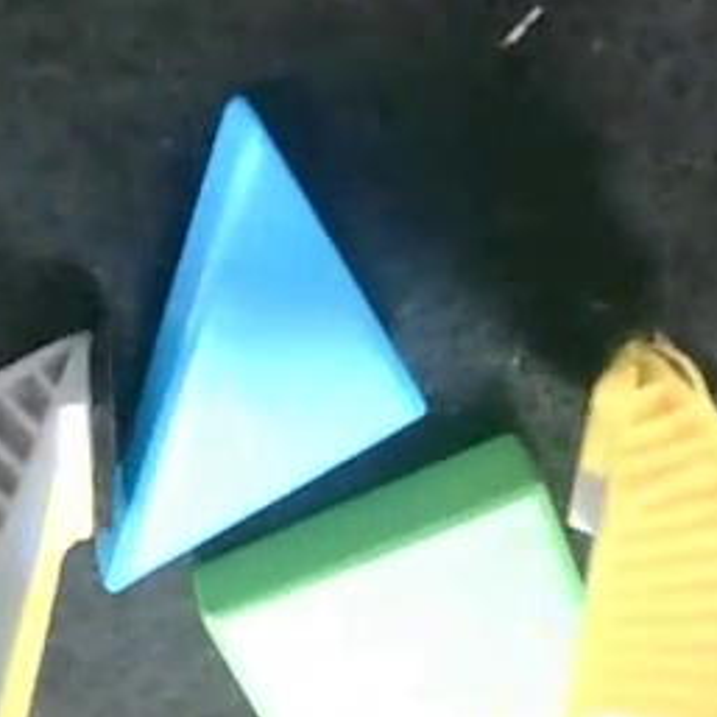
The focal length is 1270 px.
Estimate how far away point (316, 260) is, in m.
0.107
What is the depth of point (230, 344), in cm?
10.8
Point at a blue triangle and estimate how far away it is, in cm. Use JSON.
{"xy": [277, 380], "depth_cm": 11.0}
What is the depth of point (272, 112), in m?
0.107
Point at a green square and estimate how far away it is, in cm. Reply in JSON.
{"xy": [397, 631], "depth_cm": 12.1}
